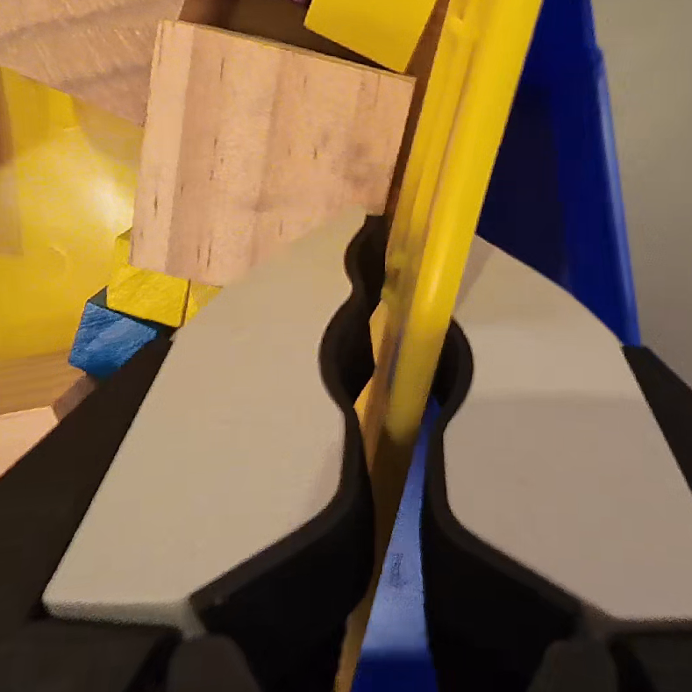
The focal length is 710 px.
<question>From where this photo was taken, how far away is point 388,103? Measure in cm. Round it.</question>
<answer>13cm or so.</answer>
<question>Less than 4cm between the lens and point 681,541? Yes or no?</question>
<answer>No.</answer>
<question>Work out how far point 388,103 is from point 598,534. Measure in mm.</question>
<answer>I get 92mm.</answer>
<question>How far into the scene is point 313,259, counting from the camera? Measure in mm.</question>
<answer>Estimated at 111mm.</answer>
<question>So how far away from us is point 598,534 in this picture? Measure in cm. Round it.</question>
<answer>7cm from the camera.</answer>
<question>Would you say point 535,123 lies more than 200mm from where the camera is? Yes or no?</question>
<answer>Yes.</answer>
